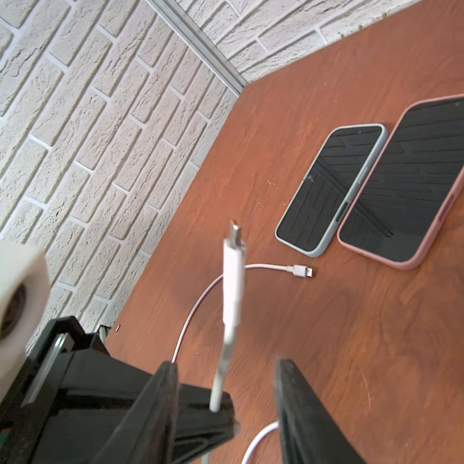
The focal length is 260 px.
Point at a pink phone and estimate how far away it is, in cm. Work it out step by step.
Location: (439, 139)
Opposite edges: (373, 258), (462, 94)
Size in the image = sqrt((462 - 373)**2 + (258 - 94)**2) = 187 px
Actual size ~ 15.4 cm
Distance = focal length * actual size / size in the image = 260 * 15.4 / 187 = 21.4 cm
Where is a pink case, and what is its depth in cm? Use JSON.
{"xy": [413, 263], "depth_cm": 19.6}
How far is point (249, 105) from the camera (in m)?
0.63
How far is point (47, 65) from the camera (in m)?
0.54
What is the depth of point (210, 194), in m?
0.56
